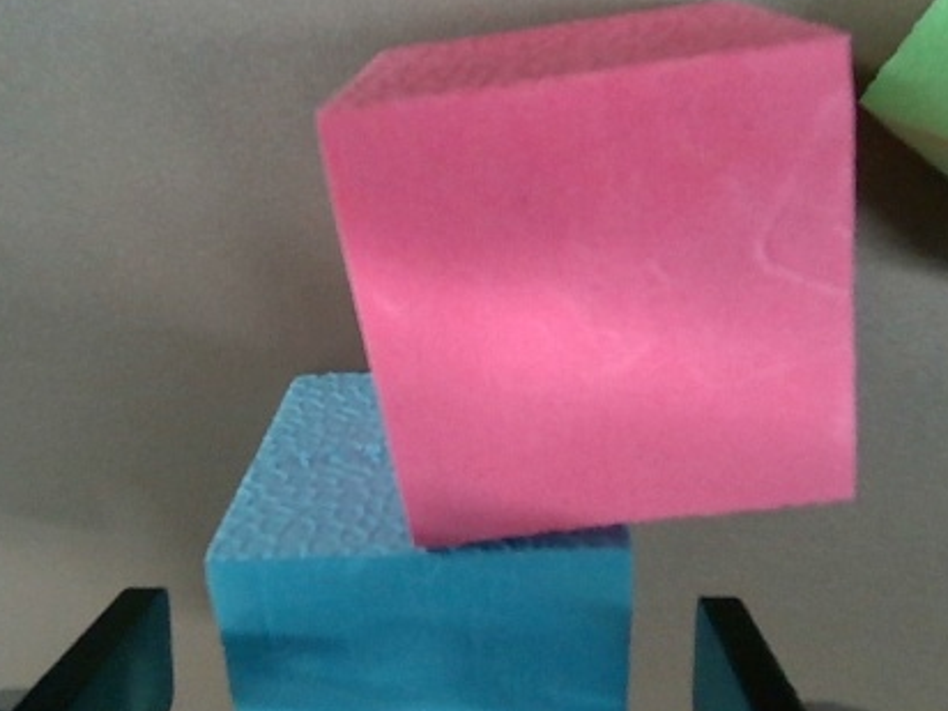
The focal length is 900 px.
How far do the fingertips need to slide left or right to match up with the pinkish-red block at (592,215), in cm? right 2.2 cm
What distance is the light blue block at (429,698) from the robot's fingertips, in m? approximately 0.034 m
